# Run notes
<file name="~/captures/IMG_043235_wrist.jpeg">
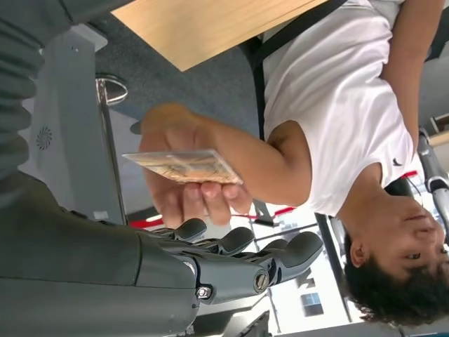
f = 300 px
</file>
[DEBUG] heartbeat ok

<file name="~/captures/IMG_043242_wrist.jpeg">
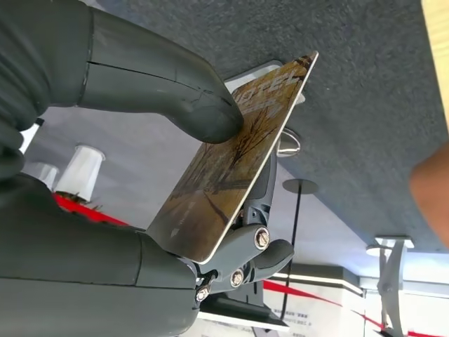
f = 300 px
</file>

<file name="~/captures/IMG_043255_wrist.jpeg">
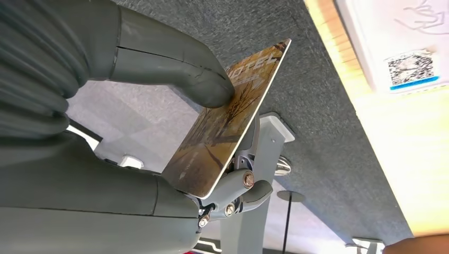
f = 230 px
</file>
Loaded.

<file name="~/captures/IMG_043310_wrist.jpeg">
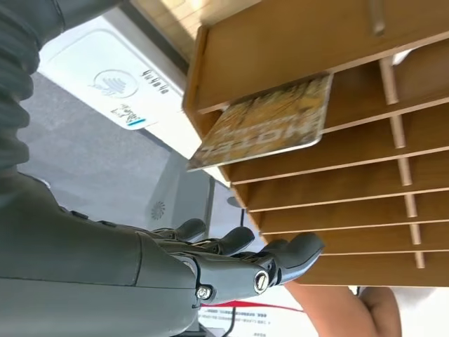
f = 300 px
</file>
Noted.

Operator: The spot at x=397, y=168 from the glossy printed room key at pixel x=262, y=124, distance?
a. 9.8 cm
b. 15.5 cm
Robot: a. 9.8 cm
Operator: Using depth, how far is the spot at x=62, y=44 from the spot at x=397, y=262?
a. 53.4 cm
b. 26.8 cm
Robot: b. 26.8 cm
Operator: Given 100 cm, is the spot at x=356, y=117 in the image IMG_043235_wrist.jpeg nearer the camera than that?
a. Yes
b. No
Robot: a. Yes
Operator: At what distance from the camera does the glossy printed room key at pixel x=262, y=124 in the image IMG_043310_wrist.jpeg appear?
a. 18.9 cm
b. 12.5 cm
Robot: b. 12.5 cm
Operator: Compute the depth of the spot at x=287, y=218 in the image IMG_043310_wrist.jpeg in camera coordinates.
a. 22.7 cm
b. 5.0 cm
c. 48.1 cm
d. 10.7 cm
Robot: a. 22.7 cm
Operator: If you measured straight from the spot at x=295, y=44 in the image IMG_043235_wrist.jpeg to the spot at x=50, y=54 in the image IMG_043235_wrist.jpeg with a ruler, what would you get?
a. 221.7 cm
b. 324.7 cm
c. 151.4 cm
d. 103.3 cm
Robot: d. 103.3 cm
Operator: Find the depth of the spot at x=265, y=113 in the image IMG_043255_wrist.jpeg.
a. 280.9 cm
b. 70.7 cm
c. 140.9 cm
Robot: c. 140.9 cm
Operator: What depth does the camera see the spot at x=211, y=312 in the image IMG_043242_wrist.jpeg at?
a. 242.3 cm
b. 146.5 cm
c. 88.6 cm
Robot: c. 88.6 cm
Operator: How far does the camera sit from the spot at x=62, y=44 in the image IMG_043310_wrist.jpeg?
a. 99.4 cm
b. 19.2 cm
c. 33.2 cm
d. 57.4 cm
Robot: b. 19.2 cm
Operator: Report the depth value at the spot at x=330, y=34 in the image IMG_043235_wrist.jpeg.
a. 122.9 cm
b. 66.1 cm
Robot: b. 66.1 cm
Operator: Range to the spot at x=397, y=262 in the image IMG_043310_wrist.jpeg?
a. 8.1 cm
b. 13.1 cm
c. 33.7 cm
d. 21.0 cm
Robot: d. 21.0 cm
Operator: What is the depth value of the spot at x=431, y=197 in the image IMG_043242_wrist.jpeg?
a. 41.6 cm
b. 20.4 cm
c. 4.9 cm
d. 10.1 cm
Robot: a. 41.6 cm
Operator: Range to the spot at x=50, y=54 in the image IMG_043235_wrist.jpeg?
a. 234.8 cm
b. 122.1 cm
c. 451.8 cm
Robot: b. 122.1 cm
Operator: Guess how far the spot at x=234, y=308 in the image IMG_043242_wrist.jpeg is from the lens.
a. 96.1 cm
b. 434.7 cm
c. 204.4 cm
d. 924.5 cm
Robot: a. 96.1 cm
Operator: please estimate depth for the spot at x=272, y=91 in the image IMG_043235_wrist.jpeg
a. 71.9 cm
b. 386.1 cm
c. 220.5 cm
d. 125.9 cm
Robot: a. 71.9 cm
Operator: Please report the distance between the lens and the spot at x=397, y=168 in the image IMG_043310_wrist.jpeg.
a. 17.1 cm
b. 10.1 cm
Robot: a. 17.1 cm
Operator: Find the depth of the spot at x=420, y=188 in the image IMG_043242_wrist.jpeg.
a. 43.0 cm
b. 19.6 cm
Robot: a. 43.0 cm
